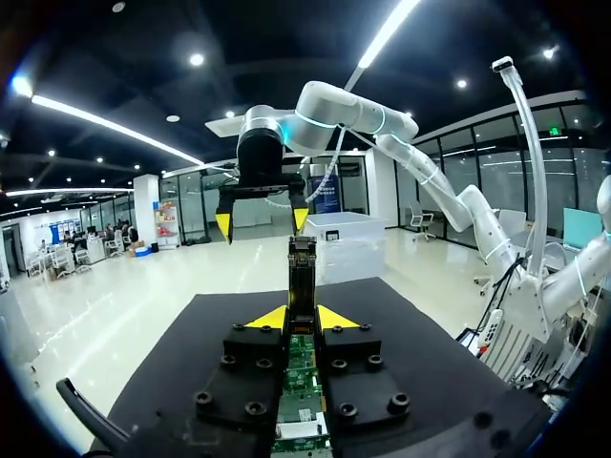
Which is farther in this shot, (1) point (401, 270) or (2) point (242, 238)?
(2) point (242, 238)

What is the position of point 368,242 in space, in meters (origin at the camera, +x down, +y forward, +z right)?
(0.135, 2.476, 0.769)

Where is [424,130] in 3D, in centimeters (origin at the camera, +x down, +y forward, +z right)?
(-243.8, 375.9, 279.1)

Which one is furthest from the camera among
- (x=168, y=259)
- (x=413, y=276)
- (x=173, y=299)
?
(x=168, y=259)

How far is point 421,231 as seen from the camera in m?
4.777

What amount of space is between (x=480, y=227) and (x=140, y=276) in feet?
14.900

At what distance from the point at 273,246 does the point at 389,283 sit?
113.44 inches

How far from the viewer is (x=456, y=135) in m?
3.117

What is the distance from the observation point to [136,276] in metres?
2.778

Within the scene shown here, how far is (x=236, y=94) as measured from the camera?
2.383 metres

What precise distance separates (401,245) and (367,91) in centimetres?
319.4

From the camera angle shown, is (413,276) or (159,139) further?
(159,139)

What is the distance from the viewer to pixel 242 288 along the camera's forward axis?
2.473 metres

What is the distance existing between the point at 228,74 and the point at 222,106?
86.6 cm

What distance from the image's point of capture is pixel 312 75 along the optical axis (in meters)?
2.133

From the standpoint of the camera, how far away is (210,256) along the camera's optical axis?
409.3cm

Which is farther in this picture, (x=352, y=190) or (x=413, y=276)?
(x=352, y=190)

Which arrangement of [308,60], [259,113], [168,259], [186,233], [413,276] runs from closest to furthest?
1. [259,113]
2. [308,60]
3. [413,276]
4. [168,259]
5. [186,233]

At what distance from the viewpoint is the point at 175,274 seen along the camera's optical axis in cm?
298.2

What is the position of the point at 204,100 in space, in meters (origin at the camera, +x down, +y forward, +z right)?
(-2.026, 2.307, -1.580)

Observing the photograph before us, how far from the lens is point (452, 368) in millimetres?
230

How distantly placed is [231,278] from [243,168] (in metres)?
2.870

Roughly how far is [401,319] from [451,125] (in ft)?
14.990
